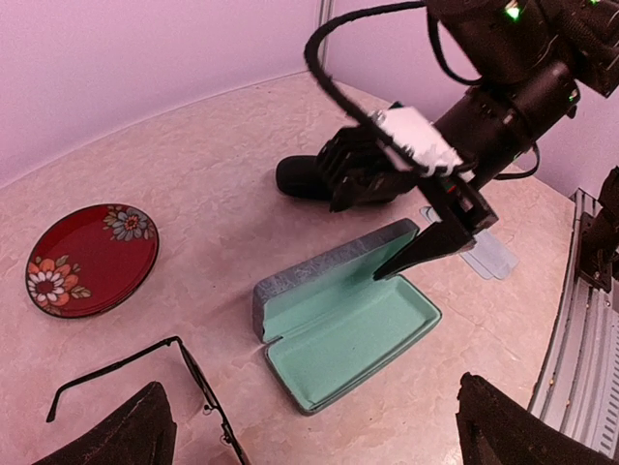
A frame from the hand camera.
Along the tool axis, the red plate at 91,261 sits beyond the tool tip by 20.6 centimetres.
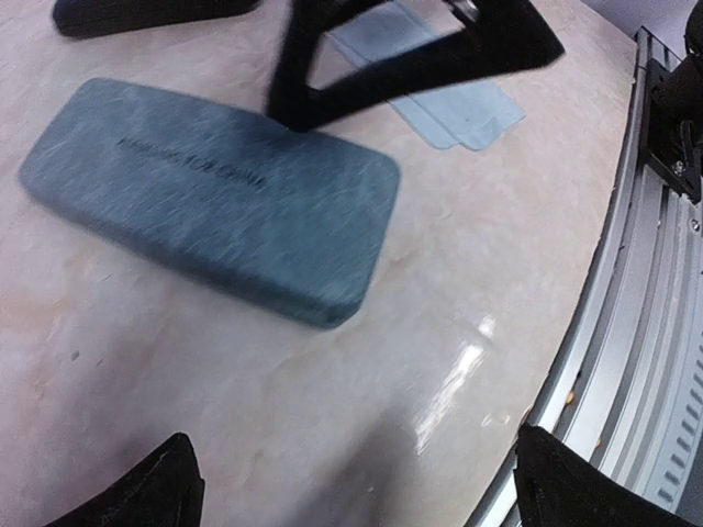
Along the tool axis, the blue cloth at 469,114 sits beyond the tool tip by 16.3 centimetres.
